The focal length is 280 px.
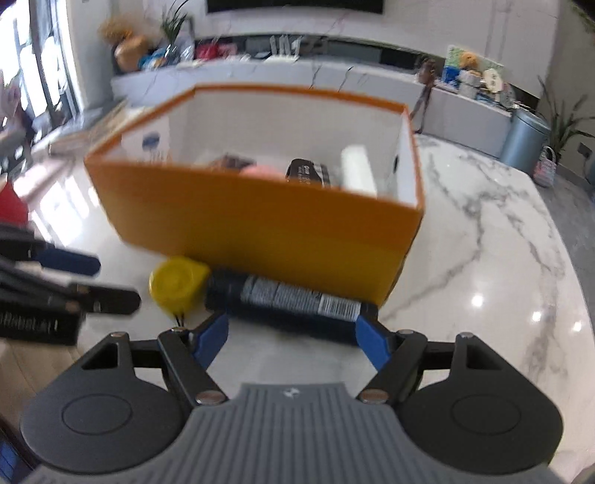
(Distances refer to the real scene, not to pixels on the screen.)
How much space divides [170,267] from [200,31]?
217.5 cm

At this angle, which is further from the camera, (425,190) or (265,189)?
(425,190)

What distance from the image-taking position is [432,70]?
1194mm

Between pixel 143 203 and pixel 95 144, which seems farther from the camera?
pixel 95 144

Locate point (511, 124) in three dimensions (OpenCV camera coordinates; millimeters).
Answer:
(1258, -731, 1109)

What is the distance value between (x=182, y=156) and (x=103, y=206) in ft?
0.502

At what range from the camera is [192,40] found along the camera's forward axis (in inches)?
61.52

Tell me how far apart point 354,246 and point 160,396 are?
143 mm

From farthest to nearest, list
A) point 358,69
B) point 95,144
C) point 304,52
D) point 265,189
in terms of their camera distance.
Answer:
point 304,52
point 358,69
point 95,144
point 265,189

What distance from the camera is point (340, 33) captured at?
1.342 m

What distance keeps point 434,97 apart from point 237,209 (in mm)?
1617

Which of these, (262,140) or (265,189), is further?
(262,140)

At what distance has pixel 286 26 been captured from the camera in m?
1.387

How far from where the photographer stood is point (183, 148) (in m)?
0.348

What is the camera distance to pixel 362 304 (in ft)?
0.640

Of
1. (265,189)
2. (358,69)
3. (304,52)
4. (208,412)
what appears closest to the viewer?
(208,412)

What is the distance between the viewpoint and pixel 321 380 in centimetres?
18.5

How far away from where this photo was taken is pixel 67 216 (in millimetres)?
305

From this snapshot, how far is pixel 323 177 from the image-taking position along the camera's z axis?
30.7 cm

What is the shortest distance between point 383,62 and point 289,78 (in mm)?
633

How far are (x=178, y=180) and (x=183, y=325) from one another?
114 millimetres

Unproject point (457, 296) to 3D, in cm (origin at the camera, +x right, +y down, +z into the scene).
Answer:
(15.7, 4.3, 23.2)

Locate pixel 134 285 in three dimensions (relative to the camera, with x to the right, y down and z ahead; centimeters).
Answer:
(-15.2, 3.2, 23.6)
